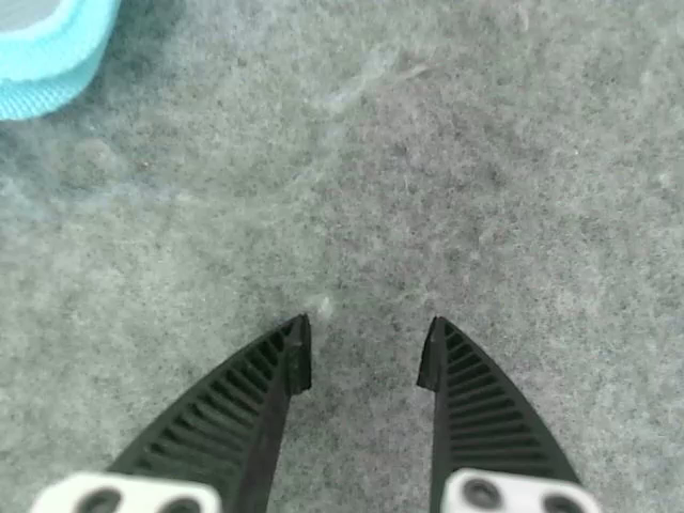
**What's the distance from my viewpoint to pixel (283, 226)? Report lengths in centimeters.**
The depth is 13.4 cm.

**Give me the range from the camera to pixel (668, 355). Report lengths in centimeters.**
Roughly 14.8 cm.

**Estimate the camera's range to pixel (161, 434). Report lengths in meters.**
About 0.085 m.

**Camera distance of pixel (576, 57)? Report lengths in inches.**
Roughly 6.0 in from the viewpoint.

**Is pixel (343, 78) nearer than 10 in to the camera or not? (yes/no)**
yes

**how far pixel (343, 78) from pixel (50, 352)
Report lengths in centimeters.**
About 10.7 cm apart.

